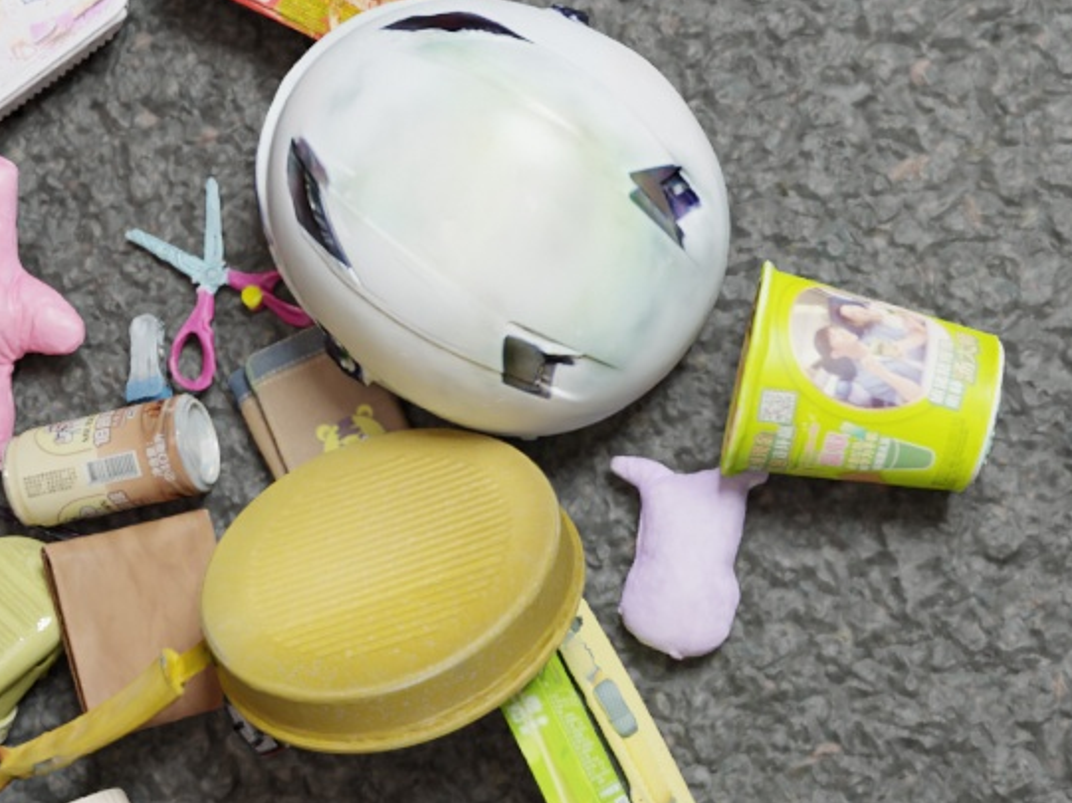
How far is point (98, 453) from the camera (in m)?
1.028
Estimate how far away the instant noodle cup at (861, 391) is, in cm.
92.0
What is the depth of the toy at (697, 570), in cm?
96.6
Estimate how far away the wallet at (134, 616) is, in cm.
103.3
